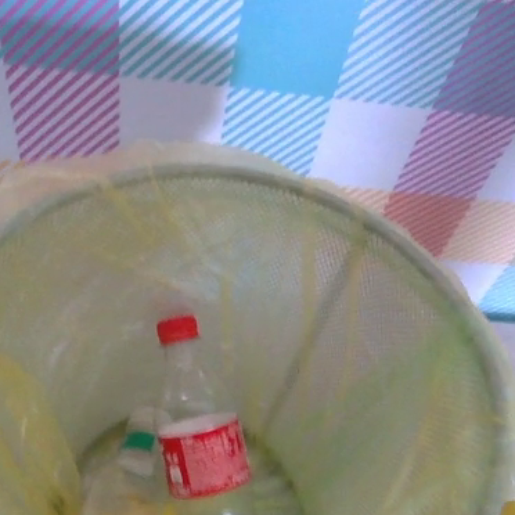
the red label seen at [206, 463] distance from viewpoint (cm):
38
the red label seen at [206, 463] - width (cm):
6
